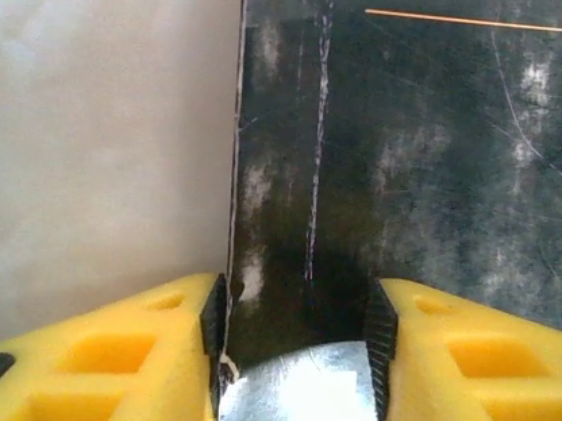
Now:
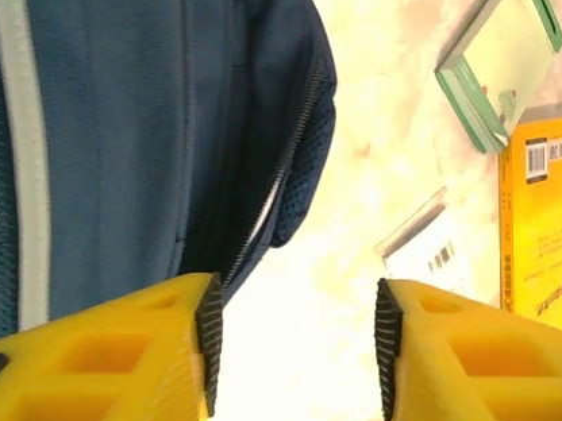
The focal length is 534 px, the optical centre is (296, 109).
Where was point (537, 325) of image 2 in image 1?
on the gripper
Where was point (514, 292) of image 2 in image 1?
out of view
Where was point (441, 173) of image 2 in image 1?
out of view
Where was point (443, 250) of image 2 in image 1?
out of view
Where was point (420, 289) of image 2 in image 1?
on the gripper
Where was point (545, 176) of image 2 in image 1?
out of view
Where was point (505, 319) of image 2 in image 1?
on the gripper
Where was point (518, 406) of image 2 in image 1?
on the gripper
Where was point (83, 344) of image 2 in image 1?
on the gripper
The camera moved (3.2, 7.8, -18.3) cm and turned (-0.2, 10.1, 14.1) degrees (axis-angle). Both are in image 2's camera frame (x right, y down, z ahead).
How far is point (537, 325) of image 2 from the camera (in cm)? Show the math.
Match in image 1: it moves with the camera, so can't triangulate
Estimated depth ≈ 7.2 cm
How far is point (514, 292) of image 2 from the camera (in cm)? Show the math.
Match in image 1: out of view, so can't triangulate
Estimated depth ≈ 45.1 cm
